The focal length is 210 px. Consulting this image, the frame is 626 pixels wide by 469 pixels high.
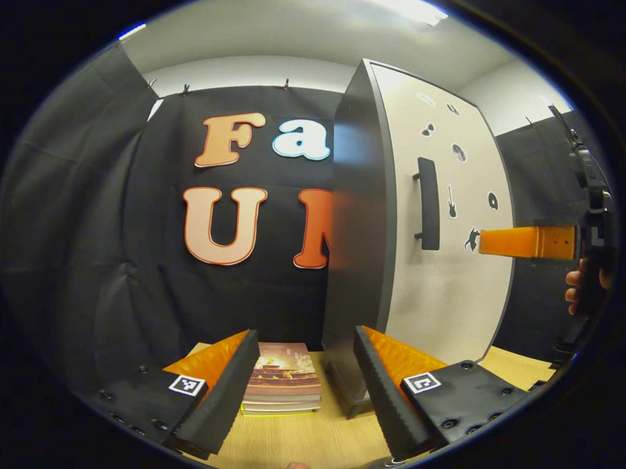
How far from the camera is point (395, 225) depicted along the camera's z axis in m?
0.278

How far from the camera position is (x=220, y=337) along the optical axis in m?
0.667

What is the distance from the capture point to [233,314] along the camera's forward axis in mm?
676

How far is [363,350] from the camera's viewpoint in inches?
4.46

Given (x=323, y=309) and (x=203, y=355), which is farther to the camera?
(x=323, y=309)

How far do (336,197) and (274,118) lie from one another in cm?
56.8

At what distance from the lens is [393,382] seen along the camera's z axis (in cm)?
6.9

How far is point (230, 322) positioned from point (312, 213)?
0.553m

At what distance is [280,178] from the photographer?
763 millimetres

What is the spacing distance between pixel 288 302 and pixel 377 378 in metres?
0.665

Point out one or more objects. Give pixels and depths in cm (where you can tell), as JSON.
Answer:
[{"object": "handle", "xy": [427, 203], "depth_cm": 27.9}, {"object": "wooden table", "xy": [311, 436]}, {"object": "cabinet", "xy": [357, 228], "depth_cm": 39.6}]

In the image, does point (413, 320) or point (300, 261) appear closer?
point (413, 320)

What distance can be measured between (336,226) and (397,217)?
295 millimetres

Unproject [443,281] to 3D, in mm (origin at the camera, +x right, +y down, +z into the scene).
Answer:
(214, 86, 285)

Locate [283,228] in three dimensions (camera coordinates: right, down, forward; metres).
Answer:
(-0.102, -0.022, 0.728)

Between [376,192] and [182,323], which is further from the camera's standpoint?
[182,323]

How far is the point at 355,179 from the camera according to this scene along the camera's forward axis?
423 mm

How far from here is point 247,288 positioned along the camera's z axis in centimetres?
69.0
